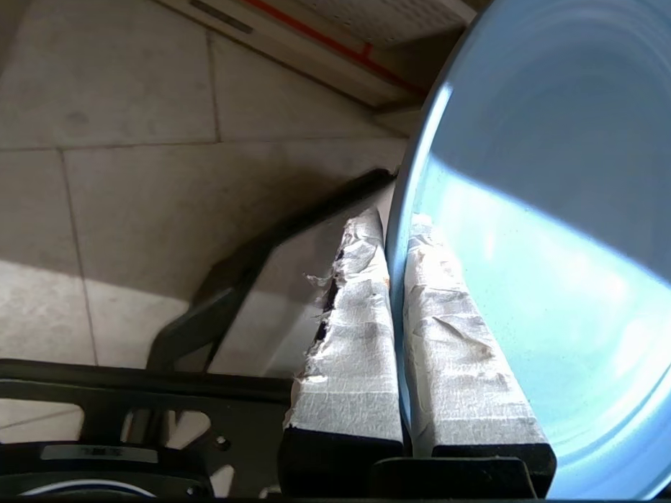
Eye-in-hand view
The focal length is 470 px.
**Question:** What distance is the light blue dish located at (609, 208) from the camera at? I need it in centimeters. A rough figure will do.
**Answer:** Close to 18 centimetres.

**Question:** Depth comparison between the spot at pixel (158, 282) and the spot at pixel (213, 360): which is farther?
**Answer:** The spot at pixel (158, 282) is deeper.

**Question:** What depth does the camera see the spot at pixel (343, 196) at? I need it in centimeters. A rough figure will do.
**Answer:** Estimated at 47 centimetres.

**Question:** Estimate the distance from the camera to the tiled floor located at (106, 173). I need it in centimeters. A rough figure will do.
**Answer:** Maybe 58 centimetres.

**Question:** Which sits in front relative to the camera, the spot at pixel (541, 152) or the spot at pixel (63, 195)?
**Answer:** It looks like the spot at pixel (541, 152) is nearer.

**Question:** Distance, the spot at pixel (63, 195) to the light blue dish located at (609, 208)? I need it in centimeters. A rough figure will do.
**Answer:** 58 centimetres

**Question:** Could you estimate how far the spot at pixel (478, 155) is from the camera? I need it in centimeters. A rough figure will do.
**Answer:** 15 centimetres.

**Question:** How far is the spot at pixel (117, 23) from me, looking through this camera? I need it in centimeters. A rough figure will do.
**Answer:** About 55 centimetres from the camera.

